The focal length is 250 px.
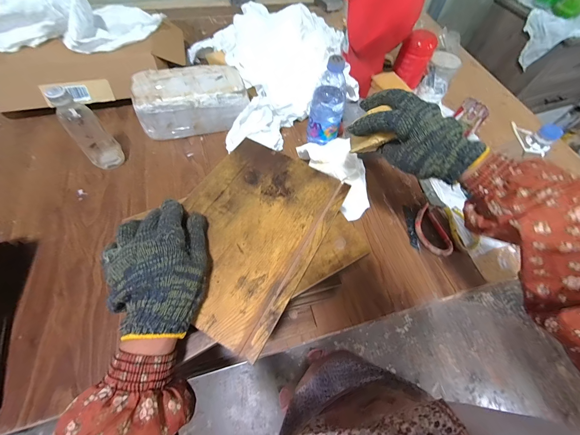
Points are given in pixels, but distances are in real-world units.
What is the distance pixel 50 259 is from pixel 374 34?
75.3 cm

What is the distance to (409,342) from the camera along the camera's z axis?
1.209m

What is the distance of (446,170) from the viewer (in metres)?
0.286

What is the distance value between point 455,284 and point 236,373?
100.1 centimetres

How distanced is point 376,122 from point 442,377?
133.1 centimetres

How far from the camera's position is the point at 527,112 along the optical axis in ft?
2.339

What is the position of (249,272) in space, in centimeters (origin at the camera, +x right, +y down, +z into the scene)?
(-4.6, 6.2, 28.2)

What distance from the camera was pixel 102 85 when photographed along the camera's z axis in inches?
23.97

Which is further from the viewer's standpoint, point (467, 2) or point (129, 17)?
point (467, 2)

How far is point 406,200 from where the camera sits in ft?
1.793

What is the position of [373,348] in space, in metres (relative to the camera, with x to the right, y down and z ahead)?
(0.395, 0.617, 1.190)

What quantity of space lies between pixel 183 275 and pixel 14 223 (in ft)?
1.614

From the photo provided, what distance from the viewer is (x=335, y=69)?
18.26 inches

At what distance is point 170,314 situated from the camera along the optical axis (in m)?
0.223

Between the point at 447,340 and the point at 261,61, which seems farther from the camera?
the point at 447,340

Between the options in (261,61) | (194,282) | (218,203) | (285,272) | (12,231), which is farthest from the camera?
(261,61)

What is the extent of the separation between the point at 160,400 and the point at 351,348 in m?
1.155

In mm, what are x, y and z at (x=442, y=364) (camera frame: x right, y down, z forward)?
(712, 686, 1178)

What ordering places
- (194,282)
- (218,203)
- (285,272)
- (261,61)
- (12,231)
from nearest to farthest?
(194,282) < (285,272) < (218,203) < (12,231) < (261,61)

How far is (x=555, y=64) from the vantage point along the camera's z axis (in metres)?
1.055

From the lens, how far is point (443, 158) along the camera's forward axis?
282mm

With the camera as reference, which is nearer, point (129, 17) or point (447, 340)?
point (129, 17)

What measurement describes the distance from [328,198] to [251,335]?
0.629 feet
